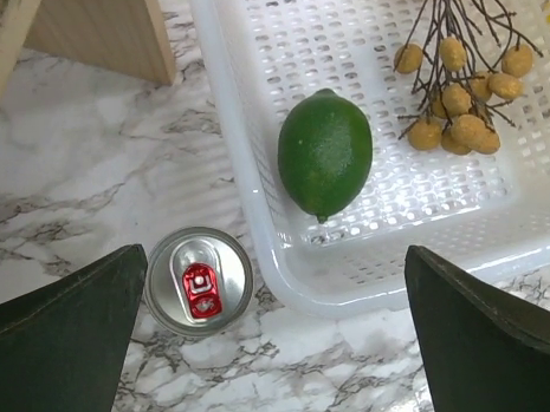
Seen from the camera, of the can @ (x=199, y=278) and the tray @ (x=254, y=54) the further one is the tray.
The z-distance from the camera to the spot at (x=413, y=152) is 37.2 cm.
The depth of the spot at (x=541, y=48) is 33.4 cm.
Checking the spot at (x=115, y=370) against the spot at (x=472, y=405), the farther from the camera turns out to be the spot at (x=115, y=370).
In the depth comparison of the spot at (x=334, y=404) and the spot at (x=433, y=313), the closer one is the spot at (x=433, y=313).
The camera sees the spot at (x=260, y=394) at a depth of 33.5 cm.
